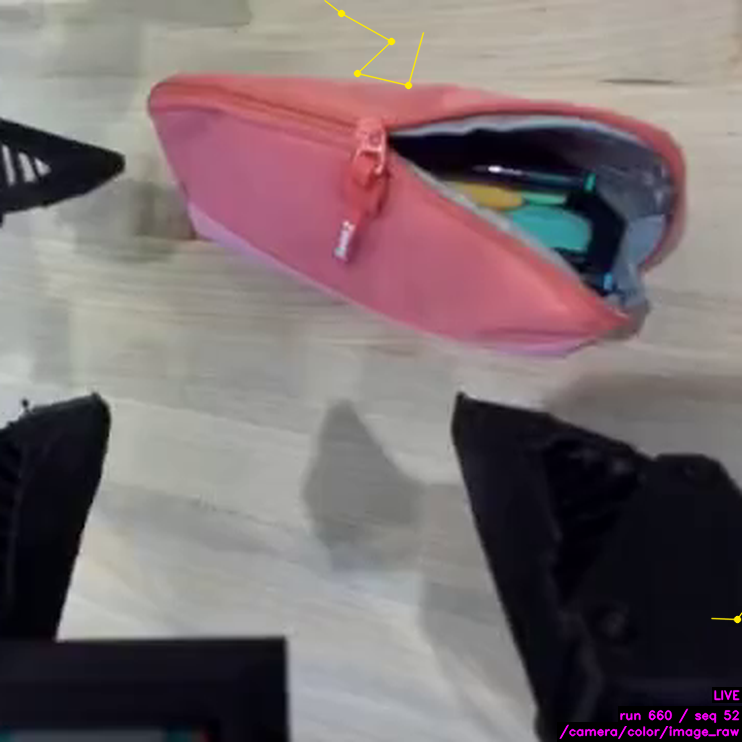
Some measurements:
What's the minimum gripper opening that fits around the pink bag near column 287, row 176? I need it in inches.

3.8 inches or so.

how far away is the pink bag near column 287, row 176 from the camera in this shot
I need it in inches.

About 12.3 inches.

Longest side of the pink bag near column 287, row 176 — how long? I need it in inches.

Roughly 8.8 inches at its longest.

